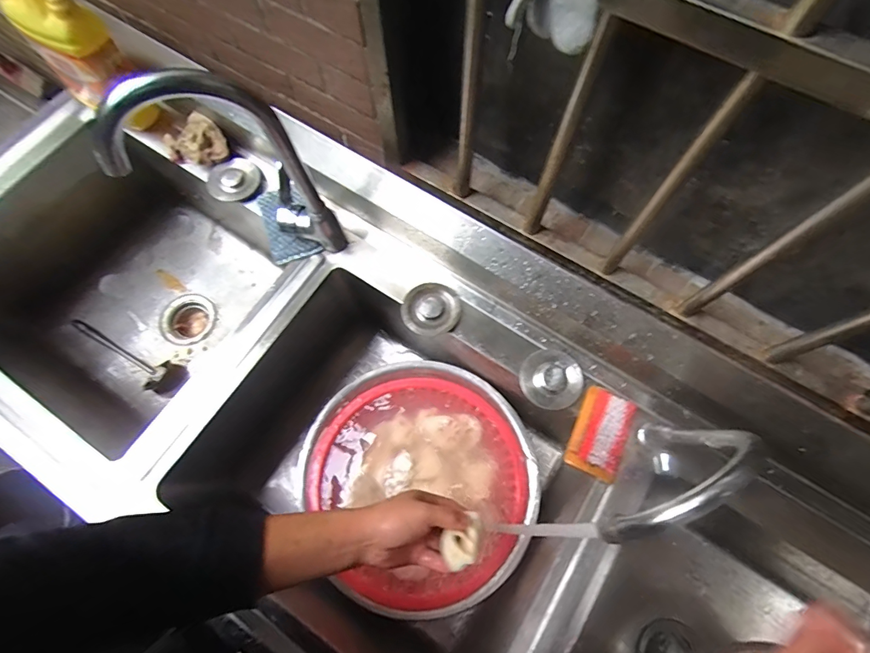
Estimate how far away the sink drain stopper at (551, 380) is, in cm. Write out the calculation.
Endpoints: (518, 380), (584, 380)
True size ≈ 9.4 cm
Apparent size = 584 - 518 = 66 px
Focal length ≈ 430 px
Distance = focal length × true size / apparent size = 430 × 9.4 / 66 = 61.2 cm
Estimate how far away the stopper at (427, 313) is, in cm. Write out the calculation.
Endpoints: (400, 309), (462, 309)
True size ≈ 9.3 cm
Apparent size = 462 - 400 = 62 px
Distance = focal length × true size / apparent size = 430 × 9.3 / 62 = 64.5 cm
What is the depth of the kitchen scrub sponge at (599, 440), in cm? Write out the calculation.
Endpoints: (614, 394), (586, 473)
True size ≈ 11.2 cm
Apparent size = √((614 - 586)² + (473 - 394)²) = 84 px
Distance = focal length × true size / apparent size = 430 × 11.2 / 84 = 57.3 cm
